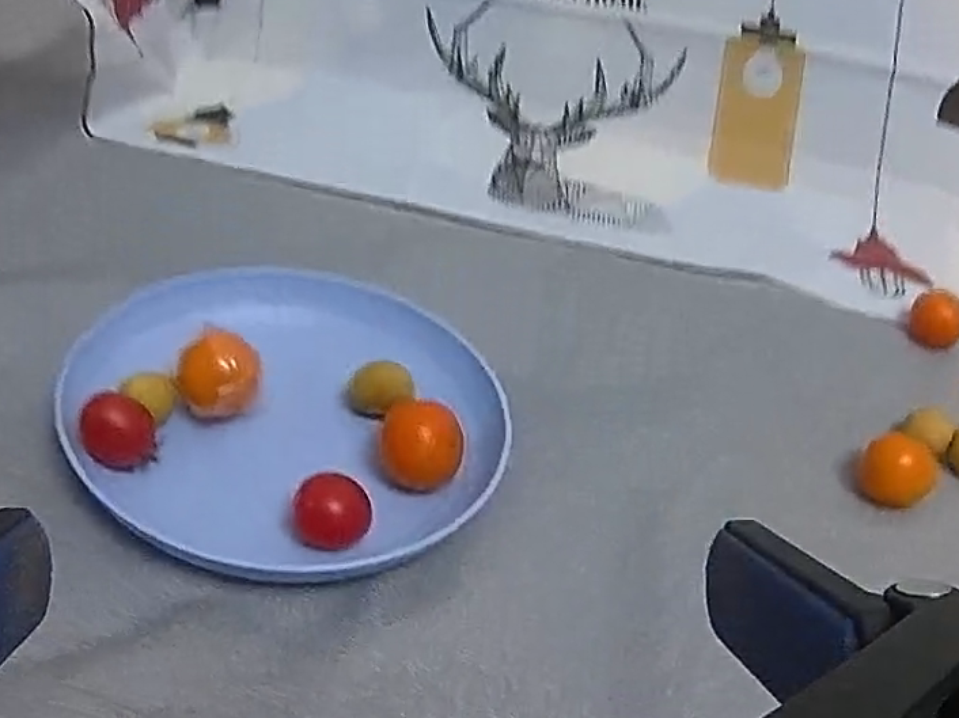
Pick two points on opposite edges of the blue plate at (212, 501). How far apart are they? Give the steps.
Physical size ≈ 19.5 cm
Endpoints: (57, 426), (508, 426)
Size in the image = 508 - 57 = 451 px
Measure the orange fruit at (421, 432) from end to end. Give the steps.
Physical size ≈ 3.7 cm
Endpoints: (421, 401), (421, 490)
Size in the image = 490 - 401 = 89 px
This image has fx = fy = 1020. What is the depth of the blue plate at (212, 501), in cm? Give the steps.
Distance from the camera = focal length × physical size / size in the image = 1020 × 19.5 / 451 = 44.1 cm
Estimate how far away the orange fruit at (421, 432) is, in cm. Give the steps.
Distance from the camera = focal length × physical size / size in the image = 1020 × 3.7 / 89 = 42.4 cm
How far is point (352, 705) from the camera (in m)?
0.333
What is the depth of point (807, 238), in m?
0.647
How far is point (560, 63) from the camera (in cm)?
72.4
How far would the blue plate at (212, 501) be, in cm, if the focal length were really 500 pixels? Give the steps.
Distance from the camera = focal length × physical size / size in the image = 500 × 19.5 / 451 = 21.6 cm
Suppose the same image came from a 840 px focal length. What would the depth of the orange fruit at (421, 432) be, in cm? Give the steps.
Distance from the camera = focal length × physical size / size in the image = 840 × 3.7 / 89 = 34.9 cm
